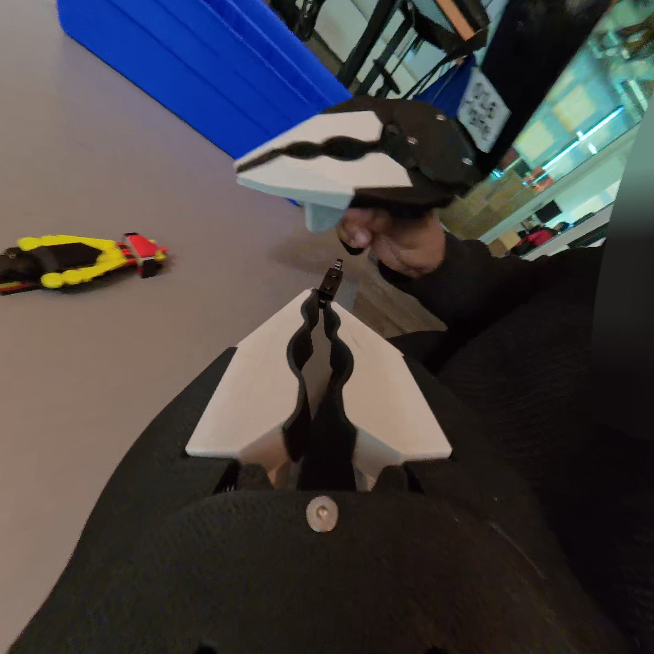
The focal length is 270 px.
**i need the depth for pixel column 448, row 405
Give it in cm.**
~7.6 cm

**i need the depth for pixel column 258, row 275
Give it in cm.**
~25.9 cm

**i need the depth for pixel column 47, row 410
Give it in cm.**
~13.0 cm

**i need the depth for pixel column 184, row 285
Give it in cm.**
~20.7 cm

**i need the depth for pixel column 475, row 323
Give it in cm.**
~31.7 cm

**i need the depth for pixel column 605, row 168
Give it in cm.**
~311.8 cm

